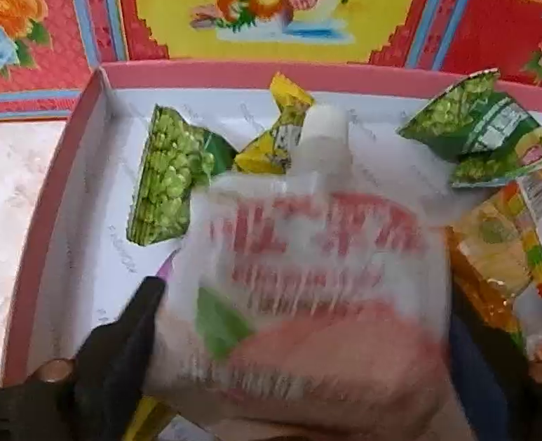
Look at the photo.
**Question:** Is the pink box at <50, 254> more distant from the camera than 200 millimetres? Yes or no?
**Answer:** No.

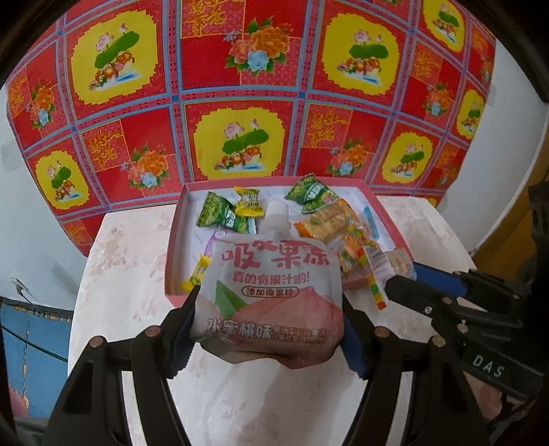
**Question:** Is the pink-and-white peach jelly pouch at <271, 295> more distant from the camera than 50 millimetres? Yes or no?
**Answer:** Yes.

